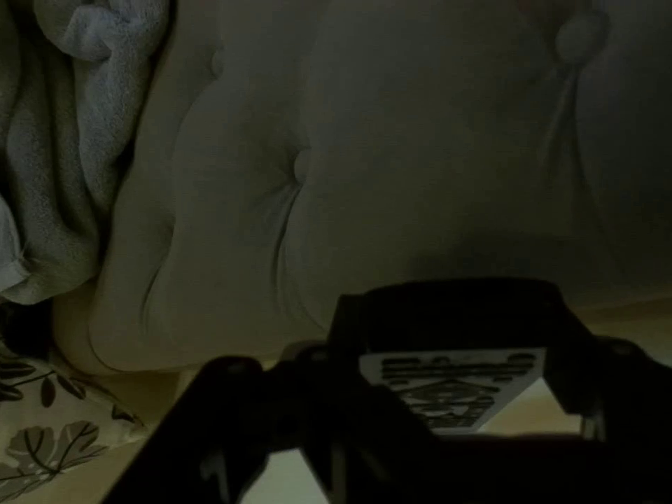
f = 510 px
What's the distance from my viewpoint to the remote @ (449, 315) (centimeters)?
14.7 cm, roughly.
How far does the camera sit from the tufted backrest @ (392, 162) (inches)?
9.2 in or so.
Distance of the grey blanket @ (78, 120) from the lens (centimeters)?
The camera is 46.5 cm from the grey blanket @ (78, 120).
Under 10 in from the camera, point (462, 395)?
Yes
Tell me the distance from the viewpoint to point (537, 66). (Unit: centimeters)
About 18.8 cm.
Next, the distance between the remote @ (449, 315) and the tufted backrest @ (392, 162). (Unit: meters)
I get 0.105 m.
